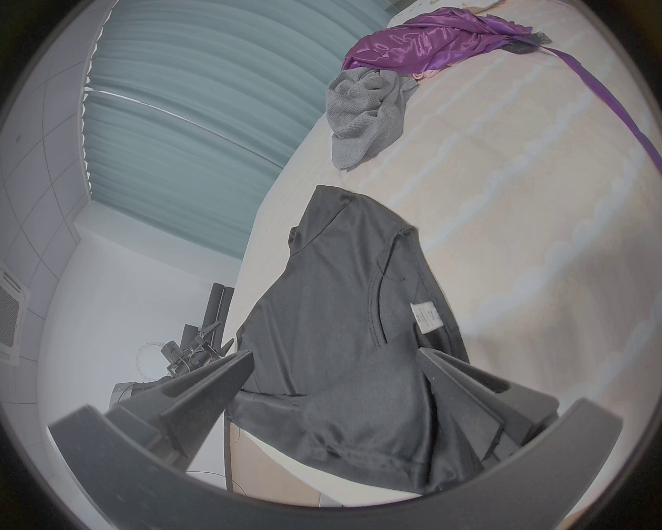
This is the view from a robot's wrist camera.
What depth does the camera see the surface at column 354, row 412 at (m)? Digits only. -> 0.14
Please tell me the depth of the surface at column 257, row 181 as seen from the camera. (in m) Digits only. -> 1.57
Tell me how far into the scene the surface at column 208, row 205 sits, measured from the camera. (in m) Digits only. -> 1.74
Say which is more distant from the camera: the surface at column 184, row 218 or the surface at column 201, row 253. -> surface at column 201, row 253
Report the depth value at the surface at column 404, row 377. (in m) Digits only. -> 0.12
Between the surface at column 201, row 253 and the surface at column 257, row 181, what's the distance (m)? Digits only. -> 1.46
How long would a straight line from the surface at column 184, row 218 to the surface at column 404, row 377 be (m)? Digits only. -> 2.64
